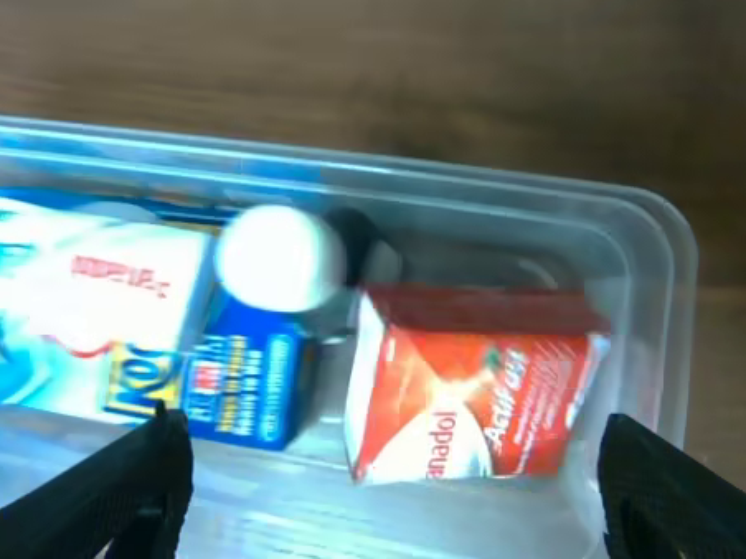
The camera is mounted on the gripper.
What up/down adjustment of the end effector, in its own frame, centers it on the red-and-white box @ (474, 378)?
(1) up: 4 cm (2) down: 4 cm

2

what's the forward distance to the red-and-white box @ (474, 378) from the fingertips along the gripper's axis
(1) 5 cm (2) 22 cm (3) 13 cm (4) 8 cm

4

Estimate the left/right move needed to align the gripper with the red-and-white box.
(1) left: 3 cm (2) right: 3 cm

2

